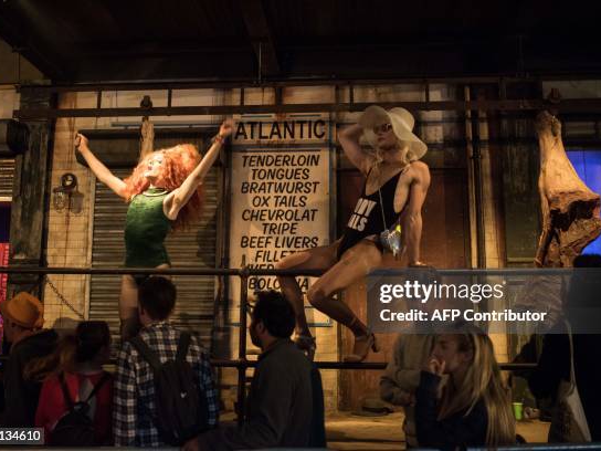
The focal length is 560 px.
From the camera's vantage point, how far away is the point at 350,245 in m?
3.82

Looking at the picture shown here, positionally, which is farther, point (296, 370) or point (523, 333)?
point (523, 333)

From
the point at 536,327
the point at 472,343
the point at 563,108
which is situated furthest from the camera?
the point at 563,108

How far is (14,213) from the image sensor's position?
6816mm

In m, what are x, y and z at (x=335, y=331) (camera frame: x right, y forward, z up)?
(0.40, 6.43, -1.21)

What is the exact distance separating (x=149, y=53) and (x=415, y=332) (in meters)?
5.47

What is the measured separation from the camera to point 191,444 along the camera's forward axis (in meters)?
2.48

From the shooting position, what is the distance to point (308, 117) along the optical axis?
679cm

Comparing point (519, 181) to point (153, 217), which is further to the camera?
point (519, 181)

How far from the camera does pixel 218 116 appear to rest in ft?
22.7

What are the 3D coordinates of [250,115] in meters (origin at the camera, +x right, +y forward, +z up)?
(-0.61, 6.80, 1.33)

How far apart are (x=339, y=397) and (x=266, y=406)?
13.2ft

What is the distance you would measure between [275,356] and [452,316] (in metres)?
1.31

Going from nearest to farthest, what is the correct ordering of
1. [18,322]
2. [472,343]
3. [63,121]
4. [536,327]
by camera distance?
[472,343] < [18,322] < [536,327] < [63,121]

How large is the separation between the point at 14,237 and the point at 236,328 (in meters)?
2.90

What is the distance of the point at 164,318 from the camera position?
9.23 feet

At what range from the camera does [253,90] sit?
688 centimetres

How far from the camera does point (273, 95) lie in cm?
683

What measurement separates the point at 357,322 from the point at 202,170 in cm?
167

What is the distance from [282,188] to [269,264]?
92cm

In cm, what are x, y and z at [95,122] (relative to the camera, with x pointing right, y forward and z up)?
(-255, 704, 129)

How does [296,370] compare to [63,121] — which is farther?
[63,121]

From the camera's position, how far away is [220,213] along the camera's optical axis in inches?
264
